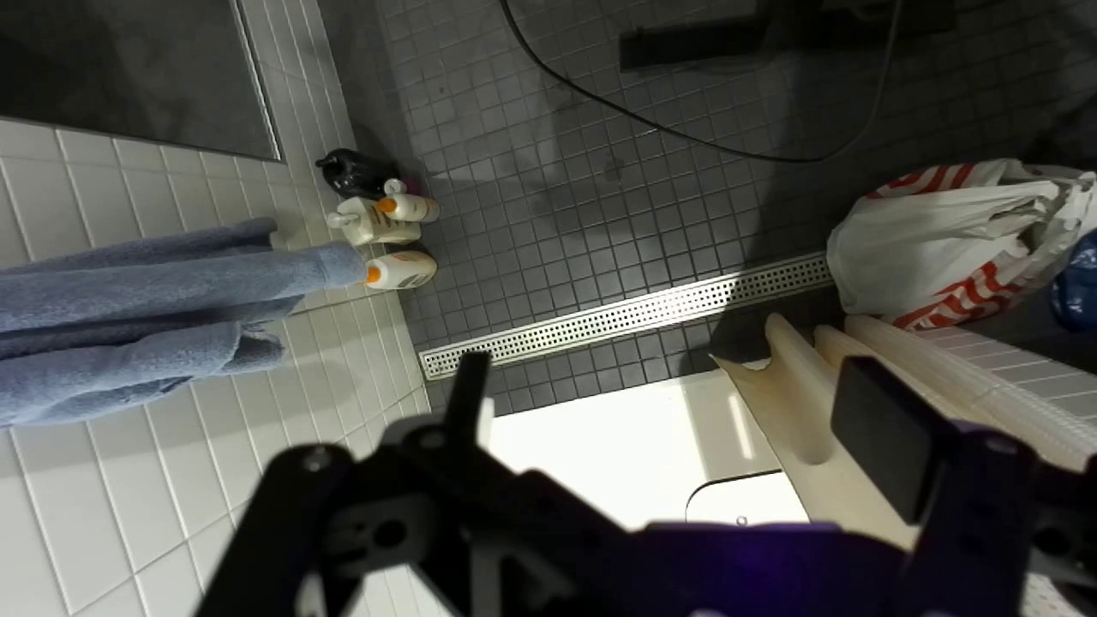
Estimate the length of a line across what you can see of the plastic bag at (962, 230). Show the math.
Physical size ≈ 26.7 cm
Endpoints: (955, 165), (973, 319)
Apparent size = √((973 − 955)² + (319 − 165)²) = 155 px
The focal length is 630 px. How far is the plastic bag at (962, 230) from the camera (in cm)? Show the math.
Distance = focal length × physical size / apparent size = 630 × 26.7 / 155 = 108.5 cm
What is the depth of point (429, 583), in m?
0.110
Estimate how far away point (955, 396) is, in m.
0.746
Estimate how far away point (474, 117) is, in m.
1.415
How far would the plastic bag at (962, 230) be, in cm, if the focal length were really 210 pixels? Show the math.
Distance = focal length × physical size / apparent size = 210 × 26.7 / 155 = 36.2 cm
